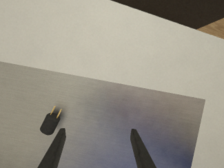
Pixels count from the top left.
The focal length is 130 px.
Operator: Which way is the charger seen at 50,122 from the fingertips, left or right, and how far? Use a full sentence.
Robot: The side-to-side move that centers the gripper on the charger seen at 50,122 is 0.083 metres to the left.
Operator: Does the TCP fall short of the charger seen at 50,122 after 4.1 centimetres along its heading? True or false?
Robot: true
